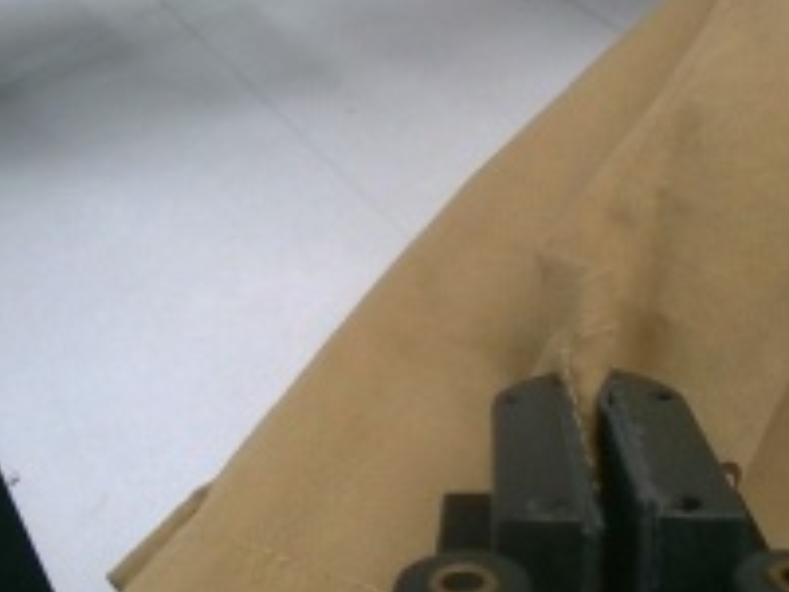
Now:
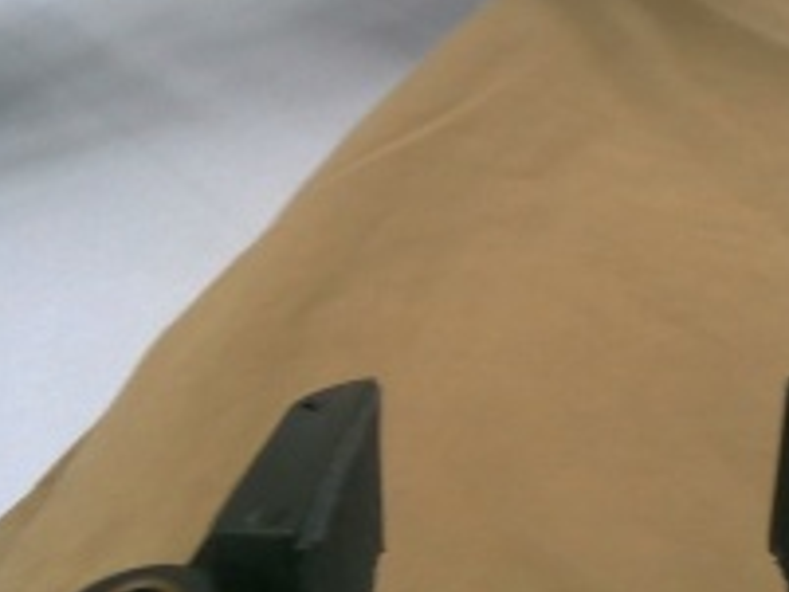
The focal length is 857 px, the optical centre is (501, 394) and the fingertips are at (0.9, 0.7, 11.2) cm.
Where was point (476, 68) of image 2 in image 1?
[660, 54]
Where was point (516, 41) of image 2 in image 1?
[708, 14]
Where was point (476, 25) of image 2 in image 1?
[664, 5]
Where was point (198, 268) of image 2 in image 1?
[355, 274]
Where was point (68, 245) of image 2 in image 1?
[225, 231]
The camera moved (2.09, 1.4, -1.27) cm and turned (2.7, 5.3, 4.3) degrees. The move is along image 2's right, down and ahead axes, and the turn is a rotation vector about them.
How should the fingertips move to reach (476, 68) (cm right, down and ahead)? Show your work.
Match in image 1: (660, 54)
Lens distortion: small
Without the rotation = (660, 54) rotated by (-2.7, -5.3, -4.3) degrees = (554, 96)
Disparity in x = 554 − 476 = 78 px
Pixels from centre = 554 − 501 = 53 px
Depth = (focal length × move right − pixels from centre × move ahead) / disparity = (857 × 2.09 − 53 × (-1.27)) / 78 = (1791.13 − (-67.31)) / 78 = 1858.44 / 78 = 23.8 cm
Right of the camera = (x − centre x) × depth / focal length = (476 − 501) × 23.8 / 857 = -0.7 cm
Down from the camera = (y − centre y) × depth / focal length = (68 − 394) × 23.8 / 857 = -9.1 cm
From the fingertips = (right, down, depth) − fingertips = (-0.7, -9.1, 23.8) − (0.9, 0.7, 11.2) = (-1.6, -9.8, 12.6) cm
Would the fingertips close on that exact spot? no
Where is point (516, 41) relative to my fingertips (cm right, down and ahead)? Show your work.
Match in image 1: (708, 14)
Lens distortion: small
Without the rotation = (708, 14) rotated by (-2.7, -5.3, -4.3) degrees = (596, 56)
Disparity in x = 596 − 516 = 80 px
Pixels from centre = 596 − 501 = 95 px
Depth = (focal length × move right − pixels from centre × move ahead) / disparity = (857 × 2.09 − 95 × (-1.27)) / 80 = (1791.13 − (-120.65)) / 80 = 1911.78 / 80 = 23.9 cm
Right of the camera = (x − centre x) × depth / focal length = (516 − 501) × 23.9 / 857 = 0.4 cm
Down from the camera = (y − centre y) × depth / focal length = (41 − 394) × 23.9 / 857 = -9.8 cm
From the fingertips = (right, down, depth) − fingertips = (0.4, -9.8, 23.9) − (0.9, 0.7, 11.2) = (-0.5, -10.5, 12.7) cm
Would the fingertips close on that exact spot? no
